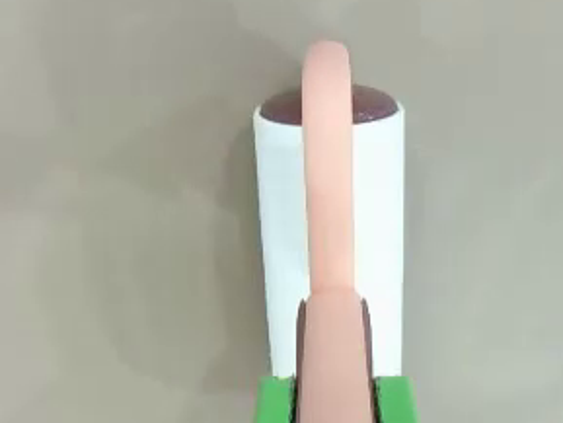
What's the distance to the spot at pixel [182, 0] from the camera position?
0.210 m or so.
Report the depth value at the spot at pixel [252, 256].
Roughly 0.243 m.
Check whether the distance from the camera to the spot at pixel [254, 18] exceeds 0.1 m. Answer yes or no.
yes
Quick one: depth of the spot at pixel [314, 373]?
That's 0.138 m.
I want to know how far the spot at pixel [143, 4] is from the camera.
The camera is 0.206 m from the spot at pixel [143, 4].
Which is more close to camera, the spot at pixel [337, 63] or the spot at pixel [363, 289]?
The spot at pixel [337, 63] is nearer the lens.
